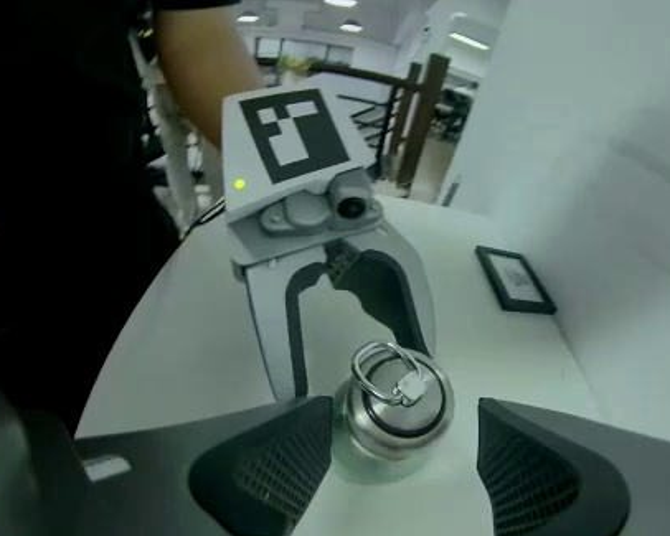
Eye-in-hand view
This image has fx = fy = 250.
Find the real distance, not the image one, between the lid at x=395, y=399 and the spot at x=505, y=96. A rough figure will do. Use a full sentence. The 3D distance between the lid at x=395, y=399 and the spot at x=505, y=96 comes to 77cm.
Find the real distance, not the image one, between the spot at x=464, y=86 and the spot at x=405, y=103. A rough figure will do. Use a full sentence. The 3D distance between the spot at x=464, y=86 and the spot at x=405, y=103 comes to 210cm.
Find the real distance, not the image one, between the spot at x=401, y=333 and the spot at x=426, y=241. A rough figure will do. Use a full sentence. The 3D distance between the spot at x=401, y=333 and the spot at x=426, y=241 comes to 28cm.
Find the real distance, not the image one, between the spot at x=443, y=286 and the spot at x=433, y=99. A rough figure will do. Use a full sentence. The 3D distance between the spot at x=443, y=286 and the spot at x=433, y=99 comes to 191cm.
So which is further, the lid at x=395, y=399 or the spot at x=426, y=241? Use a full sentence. Given the lid at x=395, y=399 and the spot at x=426, y=241, the farther one from the lens is the spot at x=426, y=241.
